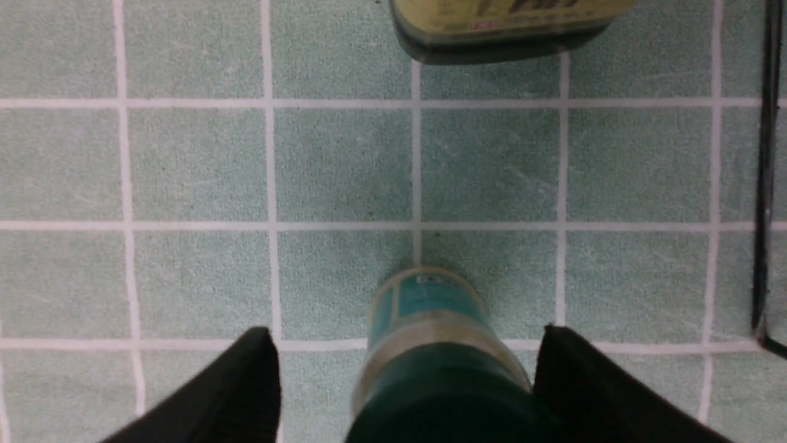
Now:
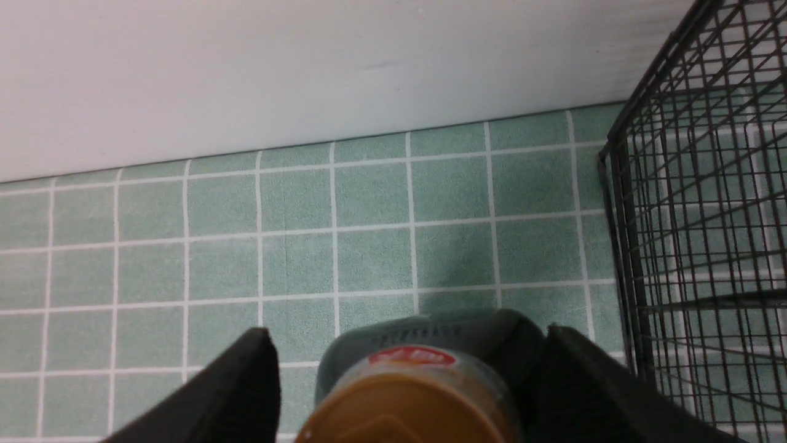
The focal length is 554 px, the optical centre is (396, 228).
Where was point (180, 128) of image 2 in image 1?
out of view
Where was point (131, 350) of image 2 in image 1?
out of view
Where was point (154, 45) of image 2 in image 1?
out of view
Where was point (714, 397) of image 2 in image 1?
out of view
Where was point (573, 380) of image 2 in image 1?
on the gripper
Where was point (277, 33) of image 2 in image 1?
out of view
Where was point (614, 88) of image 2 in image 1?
out of view
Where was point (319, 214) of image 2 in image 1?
out of view
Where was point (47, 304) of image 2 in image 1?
out of view
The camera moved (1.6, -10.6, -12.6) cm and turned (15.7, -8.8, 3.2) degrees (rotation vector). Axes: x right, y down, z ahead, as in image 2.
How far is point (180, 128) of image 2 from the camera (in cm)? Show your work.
Match in image 1: out of view, so can't triangulate
Estimated depth ≈ 32.7 cm
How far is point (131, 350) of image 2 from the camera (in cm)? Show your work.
Match in image 1: out of view, so can't triangulate
Estimated depth ≈ 35.7 cm
